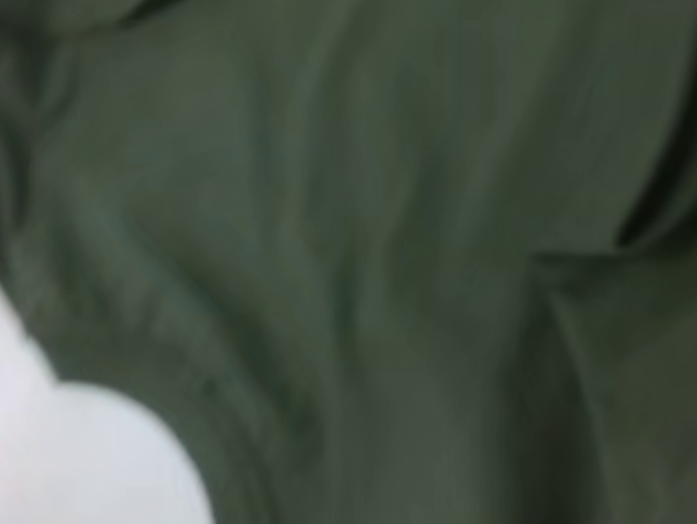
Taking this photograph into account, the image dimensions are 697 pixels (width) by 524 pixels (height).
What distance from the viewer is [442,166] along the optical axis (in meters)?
0.29

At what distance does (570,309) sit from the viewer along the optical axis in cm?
25.6

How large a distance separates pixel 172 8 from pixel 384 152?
5.44 inches

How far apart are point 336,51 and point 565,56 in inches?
3.46

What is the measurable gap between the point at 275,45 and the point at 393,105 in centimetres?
6.5

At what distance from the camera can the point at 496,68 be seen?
0.930 ft

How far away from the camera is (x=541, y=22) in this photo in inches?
10.87

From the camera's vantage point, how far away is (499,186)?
274 mm

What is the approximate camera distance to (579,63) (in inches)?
10.48

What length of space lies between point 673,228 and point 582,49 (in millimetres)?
60

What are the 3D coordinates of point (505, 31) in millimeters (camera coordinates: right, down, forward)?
(47, -69, 284)

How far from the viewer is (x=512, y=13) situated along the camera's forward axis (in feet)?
0.93

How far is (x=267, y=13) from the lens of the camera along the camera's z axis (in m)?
0.35

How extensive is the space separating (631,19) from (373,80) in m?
0.09

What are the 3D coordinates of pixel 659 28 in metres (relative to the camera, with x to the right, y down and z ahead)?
(0.083, -0.062, 0.253)

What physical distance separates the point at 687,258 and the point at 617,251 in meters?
0.02

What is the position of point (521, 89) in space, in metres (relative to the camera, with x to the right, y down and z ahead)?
(0.050, -0.050, 0.276)

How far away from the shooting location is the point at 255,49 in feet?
1.16
